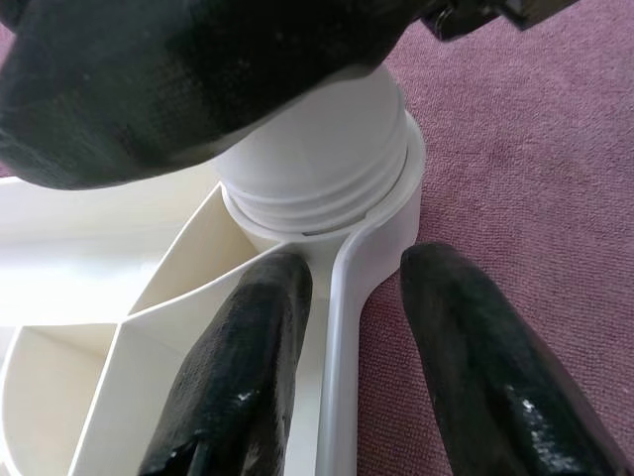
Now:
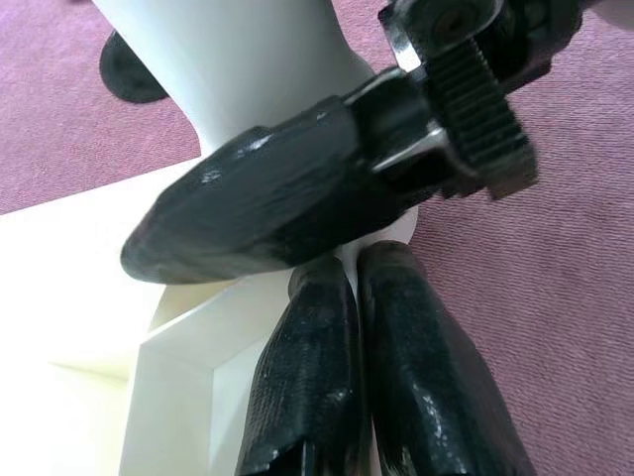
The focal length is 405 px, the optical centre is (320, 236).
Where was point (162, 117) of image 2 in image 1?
hidden
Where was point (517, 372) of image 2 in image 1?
hidden
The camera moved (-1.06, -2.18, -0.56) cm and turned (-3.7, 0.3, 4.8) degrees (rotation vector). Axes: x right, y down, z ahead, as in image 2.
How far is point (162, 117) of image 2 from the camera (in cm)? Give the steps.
Same point in image 1: hidden, so can't triangulate
Depth ≈ 27.1 cm
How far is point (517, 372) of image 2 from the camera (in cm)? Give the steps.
Same point in image 1: hidden, so can't triangulate
Depth ≈ 12.7 cm
